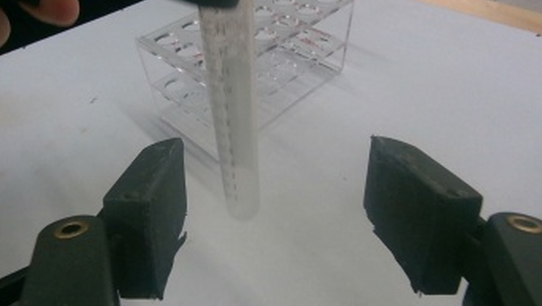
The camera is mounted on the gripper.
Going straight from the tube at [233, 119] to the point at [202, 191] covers 5 in.
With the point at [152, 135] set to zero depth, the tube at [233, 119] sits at -6 in.
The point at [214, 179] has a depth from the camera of 10 in.
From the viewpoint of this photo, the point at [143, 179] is 3 in away.
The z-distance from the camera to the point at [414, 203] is 3 in.
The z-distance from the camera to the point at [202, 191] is 9 in.
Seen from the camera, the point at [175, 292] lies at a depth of 7 in.
